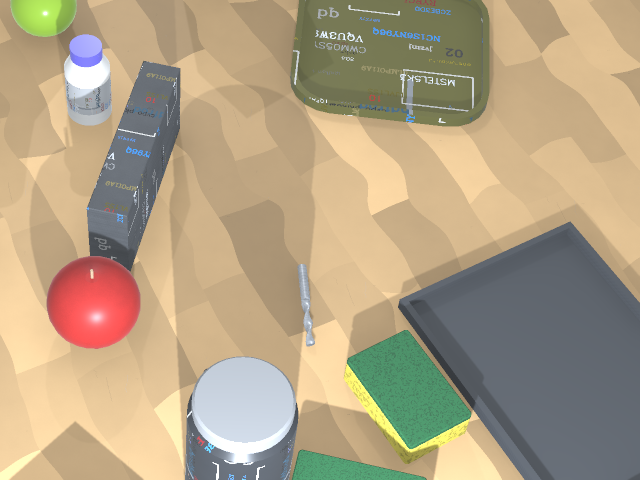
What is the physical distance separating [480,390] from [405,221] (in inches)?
7.57

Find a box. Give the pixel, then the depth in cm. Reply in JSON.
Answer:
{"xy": [135, 165], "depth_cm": 120.3}

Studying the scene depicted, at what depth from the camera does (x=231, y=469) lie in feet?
3.318

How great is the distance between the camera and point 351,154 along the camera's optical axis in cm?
134.7

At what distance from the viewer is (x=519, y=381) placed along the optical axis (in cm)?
120.3

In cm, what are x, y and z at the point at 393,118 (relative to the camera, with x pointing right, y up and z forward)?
(7.3, 12.1, 137.6)

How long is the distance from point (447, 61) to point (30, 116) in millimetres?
428

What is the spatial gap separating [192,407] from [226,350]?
196 millimetres

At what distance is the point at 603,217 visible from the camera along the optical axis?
132.8cm

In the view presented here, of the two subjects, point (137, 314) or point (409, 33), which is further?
point (409, 33)

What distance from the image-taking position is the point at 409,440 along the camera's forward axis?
112.4 centimetres

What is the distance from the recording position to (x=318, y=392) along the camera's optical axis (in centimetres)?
118.1

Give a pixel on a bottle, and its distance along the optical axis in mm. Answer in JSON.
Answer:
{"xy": [87, 81], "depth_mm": 1291}

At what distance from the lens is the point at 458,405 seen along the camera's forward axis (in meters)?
1.148

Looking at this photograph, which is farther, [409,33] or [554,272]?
[409,33]

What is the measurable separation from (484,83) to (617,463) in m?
0.432

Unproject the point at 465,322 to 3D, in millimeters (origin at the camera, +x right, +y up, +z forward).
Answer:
(130, -74, 1235)

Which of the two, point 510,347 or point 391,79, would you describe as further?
point 391,79

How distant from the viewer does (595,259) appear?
1.280m
